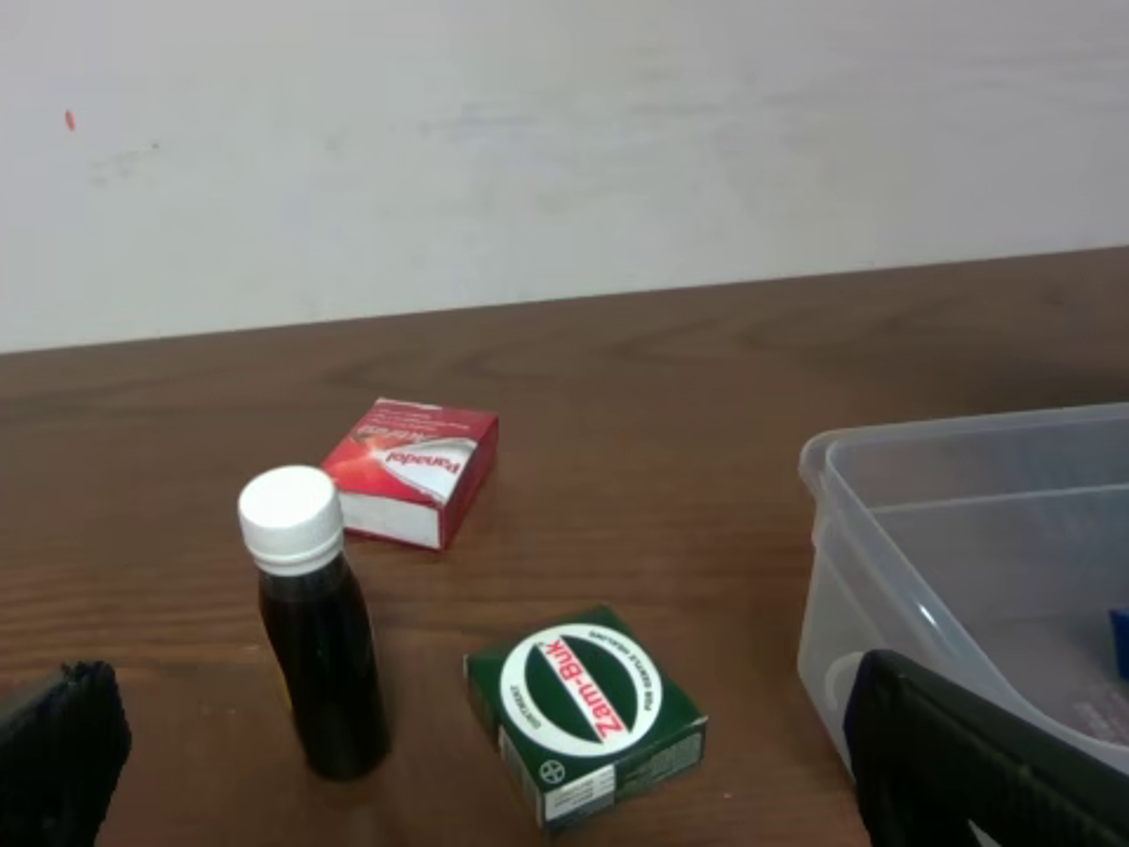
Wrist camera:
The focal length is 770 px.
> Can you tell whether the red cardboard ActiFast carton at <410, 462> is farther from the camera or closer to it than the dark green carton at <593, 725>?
farther
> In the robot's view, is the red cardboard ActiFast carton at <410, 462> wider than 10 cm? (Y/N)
N
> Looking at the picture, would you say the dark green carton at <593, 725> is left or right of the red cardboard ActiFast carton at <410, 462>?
right
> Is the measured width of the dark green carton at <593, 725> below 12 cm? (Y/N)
Y
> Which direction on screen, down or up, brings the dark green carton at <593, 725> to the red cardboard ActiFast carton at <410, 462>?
up
